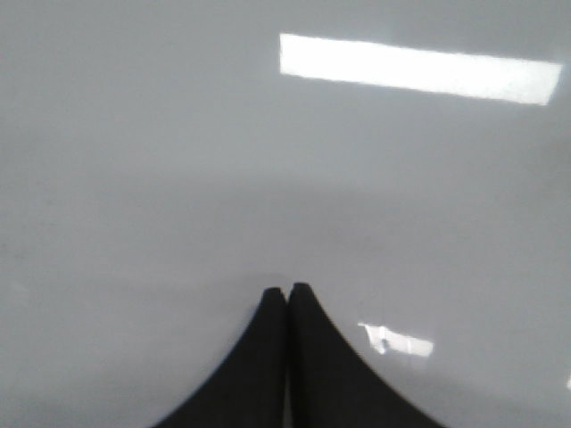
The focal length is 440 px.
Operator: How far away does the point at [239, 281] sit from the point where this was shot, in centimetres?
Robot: 14.3 centimetres
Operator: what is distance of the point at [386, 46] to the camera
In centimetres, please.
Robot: 16.6 centimetres
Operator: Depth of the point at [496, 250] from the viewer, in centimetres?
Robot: 14.3 centimetres
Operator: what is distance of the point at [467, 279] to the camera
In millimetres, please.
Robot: 141 millimetres
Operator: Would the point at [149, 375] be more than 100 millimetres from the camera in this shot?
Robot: yes
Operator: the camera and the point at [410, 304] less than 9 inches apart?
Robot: yes
